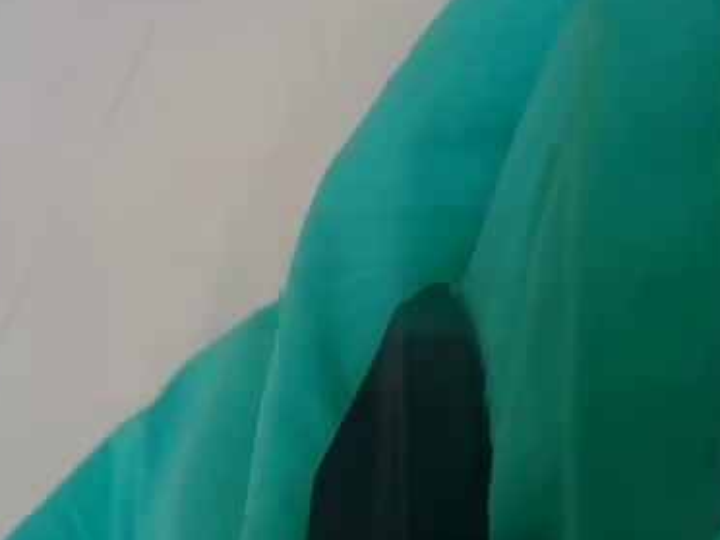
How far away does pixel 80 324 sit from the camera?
20.1cm

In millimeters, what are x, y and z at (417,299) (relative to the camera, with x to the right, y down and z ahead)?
(6, 3, 80)

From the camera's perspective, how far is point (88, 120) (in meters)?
0.243

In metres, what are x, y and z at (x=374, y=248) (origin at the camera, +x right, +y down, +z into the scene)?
(0.002, -0.003, 0.104)

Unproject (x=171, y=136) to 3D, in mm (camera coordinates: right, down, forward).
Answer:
(-55, -39, 226)

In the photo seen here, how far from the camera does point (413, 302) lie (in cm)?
7.9

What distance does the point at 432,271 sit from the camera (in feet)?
0.330

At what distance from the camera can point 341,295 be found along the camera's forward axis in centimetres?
10.0

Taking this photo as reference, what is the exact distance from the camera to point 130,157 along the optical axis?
22.7 cm

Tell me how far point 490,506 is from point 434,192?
0.057 metres

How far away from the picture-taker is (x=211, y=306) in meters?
0.182

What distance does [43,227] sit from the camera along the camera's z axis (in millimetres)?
226

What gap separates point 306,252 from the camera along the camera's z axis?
10.9 cm
